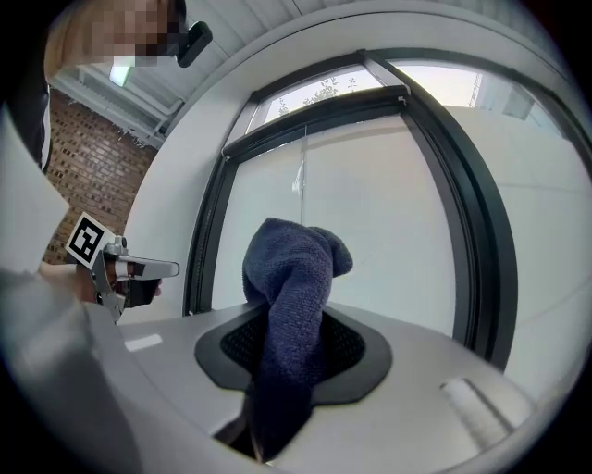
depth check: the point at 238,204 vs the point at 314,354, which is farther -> point at 238,204
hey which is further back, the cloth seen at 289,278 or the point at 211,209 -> point at 211,209
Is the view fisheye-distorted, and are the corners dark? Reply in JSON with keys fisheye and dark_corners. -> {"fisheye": true, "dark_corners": true}
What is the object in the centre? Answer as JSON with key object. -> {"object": "dark blue cloth"}
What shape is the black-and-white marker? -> The black-and-white marker is square.
